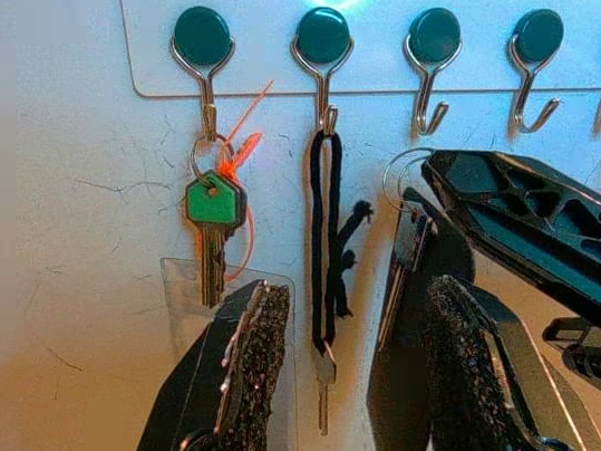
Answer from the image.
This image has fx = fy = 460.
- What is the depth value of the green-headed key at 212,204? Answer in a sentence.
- The camera is separated from the green-headed key at 212,204 by 13.0 centimeters.
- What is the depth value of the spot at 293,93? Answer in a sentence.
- The camera is separated from the spot at 293,93 by 13.3 centimeters.
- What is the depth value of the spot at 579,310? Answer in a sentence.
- The camera is separated from the spot at 579,310 by 11.1 centimeters.
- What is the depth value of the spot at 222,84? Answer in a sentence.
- The camera is separated from the spot at 222,84 by 12.9 centimeters.
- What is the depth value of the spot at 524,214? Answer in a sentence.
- The camera is separated from the spot at 524,214 by 11.2 centimeters.
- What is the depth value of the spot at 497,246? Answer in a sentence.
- The camera is separated from the spot at 497,246 by 11.3 centimeters.
